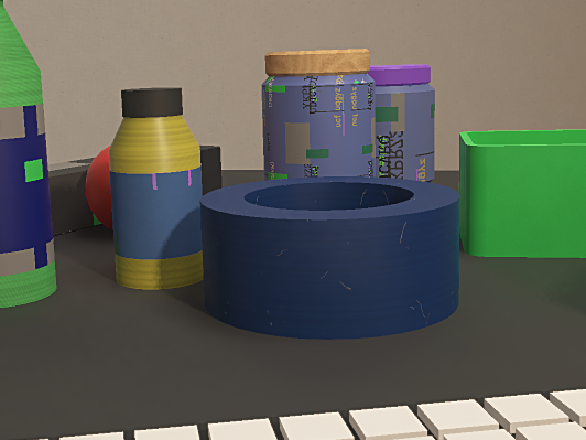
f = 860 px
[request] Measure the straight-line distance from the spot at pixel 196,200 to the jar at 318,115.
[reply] Approx. 4.8 inches.
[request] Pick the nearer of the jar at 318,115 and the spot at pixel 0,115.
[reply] The spot at pixel 0,115.
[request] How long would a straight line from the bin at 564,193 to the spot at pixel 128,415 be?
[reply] Approx. 11.0 inches.
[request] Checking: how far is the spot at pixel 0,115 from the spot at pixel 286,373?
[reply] Approx. 7.0 inches.
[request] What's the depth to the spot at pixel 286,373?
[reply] Approx. 12.1 inches.
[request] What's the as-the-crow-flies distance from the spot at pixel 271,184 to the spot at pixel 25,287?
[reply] Approx. 5.0 inches.
